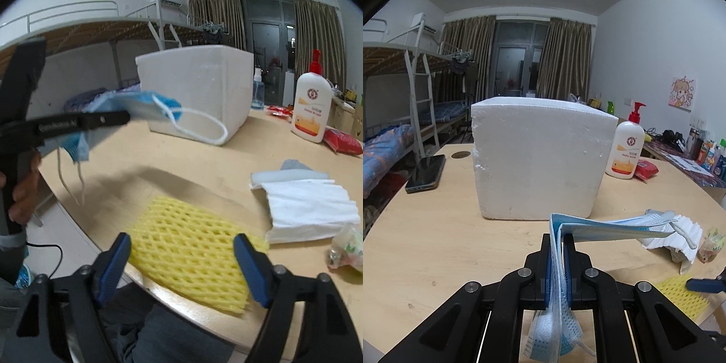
Query: Tell me the distance from the viewpoint to pixel (565,166). A rough figure will do.
Result: About 208 millimetres
Query: what depth is the blue mask at pixel (607,228) at
A rough figure will do.
Result: About 104 millimetres
Query: Range to the bench at pixel (444,237)? A rough figure will do.
Result: About 197 millimetres
